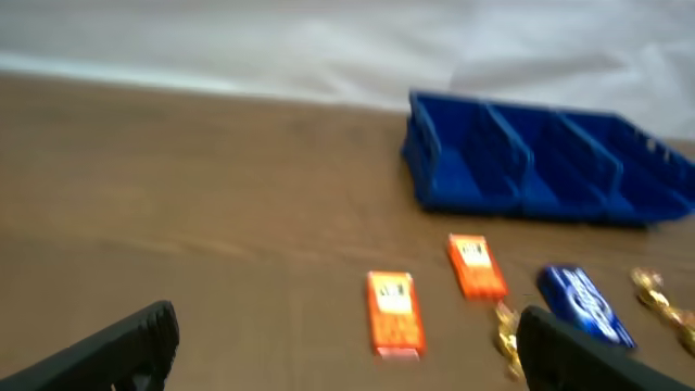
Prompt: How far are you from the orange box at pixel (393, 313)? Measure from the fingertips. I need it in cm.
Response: Close to 18.8 cm.

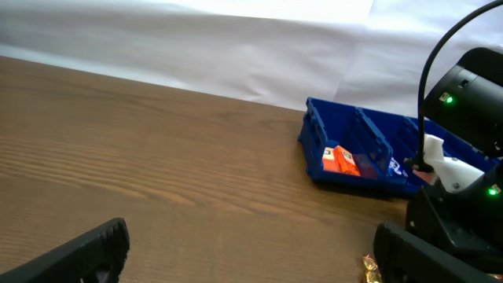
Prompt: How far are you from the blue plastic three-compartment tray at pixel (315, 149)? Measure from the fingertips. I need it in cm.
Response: Close to 32.4 cm.

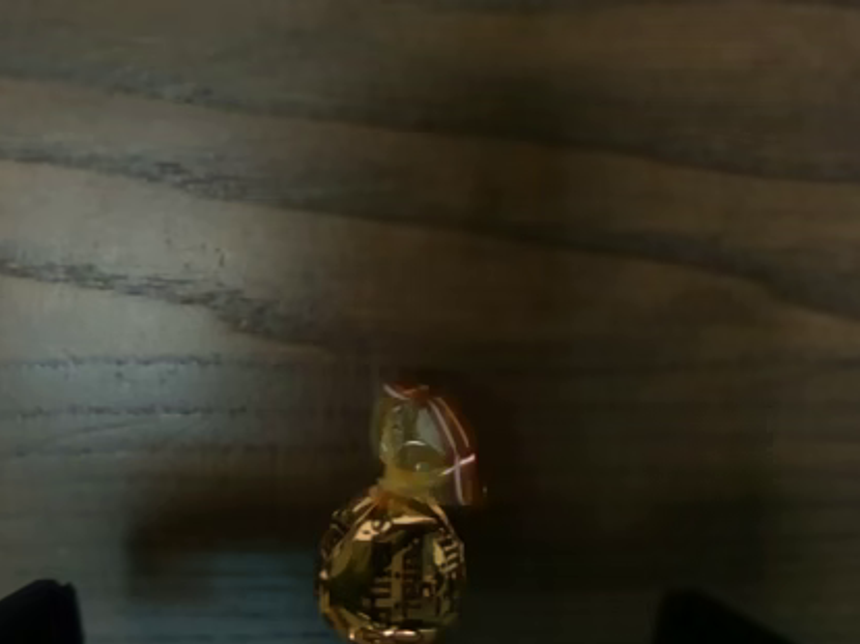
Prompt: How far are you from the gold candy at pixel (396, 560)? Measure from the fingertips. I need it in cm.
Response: Close to 0.5 cm.

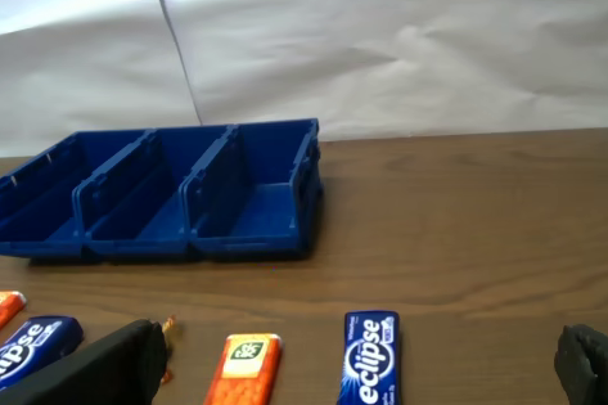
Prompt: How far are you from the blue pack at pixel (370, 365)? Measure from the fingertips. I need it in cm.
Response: Close to 16.9 cm.

